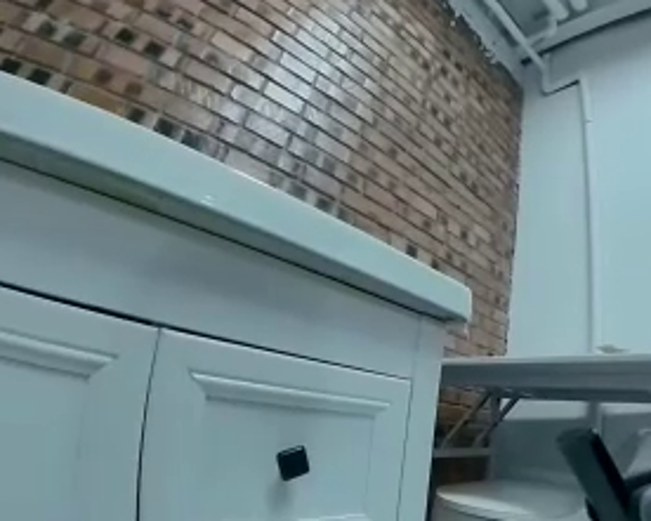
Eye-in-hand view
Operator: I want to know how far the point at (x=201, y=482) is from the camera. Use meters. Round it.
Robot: Roughly 0.30 meters.
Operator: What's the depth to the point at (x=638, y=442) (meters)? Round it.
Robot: Approximately 0.43 meters.
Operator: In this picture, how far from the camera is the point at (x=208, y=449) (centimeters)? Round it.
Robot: Maybe 31 centimeters.
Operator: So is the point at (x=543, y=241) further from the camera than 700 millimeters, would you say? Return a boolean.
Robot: true
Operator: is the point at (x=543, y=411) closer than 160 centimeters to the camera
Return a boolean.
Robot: true
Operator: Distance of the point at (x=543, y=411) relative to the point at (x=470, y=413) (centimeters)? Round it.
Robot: Estimated: 30 centimeters.
